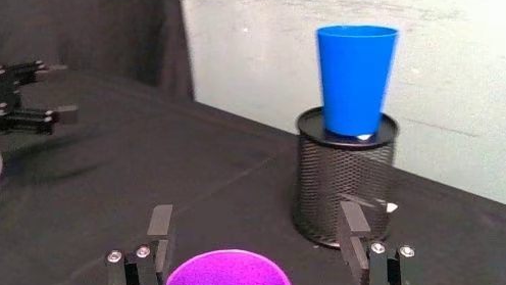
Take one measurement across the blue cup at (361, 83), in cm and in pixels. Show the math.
Physical size ≈ 5.1 cm
Edge pixels: (320, 83), (388, 83)
Size in pixels = 388 − 320 = 68 px
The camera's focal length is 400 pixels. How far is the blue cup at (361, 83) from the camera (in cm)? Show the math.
Distance = focal length × physical size / size in pixels = 400 × 5.1 / 68 = 30.0 cm
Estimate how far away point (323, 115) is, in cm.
33.9
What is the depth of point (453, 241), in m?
0.340
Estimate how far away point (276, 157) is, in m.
0.496
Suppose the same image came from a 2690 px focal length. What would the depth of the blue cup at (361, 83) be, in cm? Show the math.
Distance = focal length × physical size / size in pixels = 2690 × 5.1 / 68 = 201.7 cm
